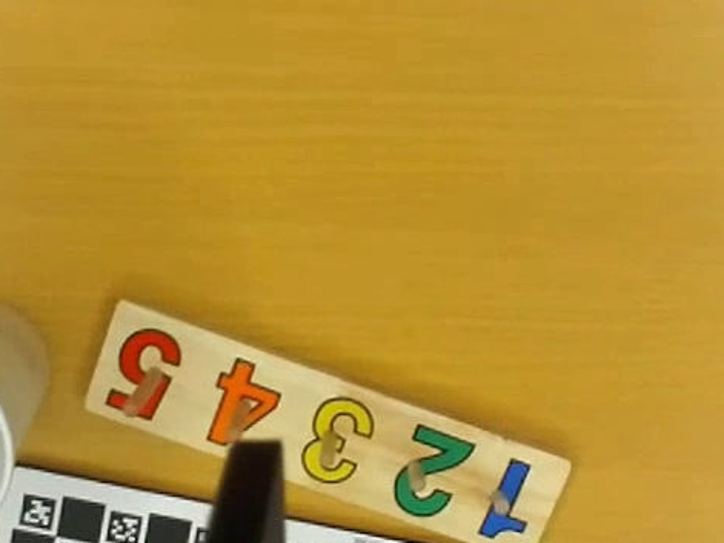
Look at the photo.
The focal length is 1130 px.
Before I pick it up, is the wooden peg board wider than 0.079 m? Answer yes or no. -> no
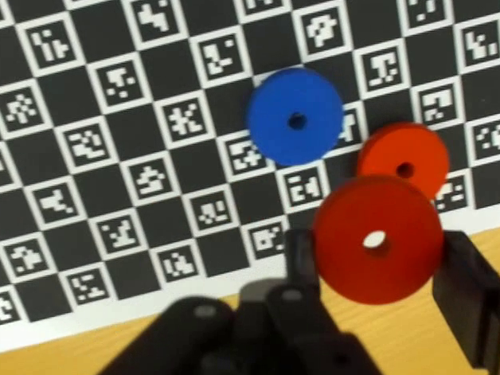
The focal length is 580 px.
Before I pick it up, is the blue disc at [294, 107] wider than 0.08 m? Answer yes or no. -> no
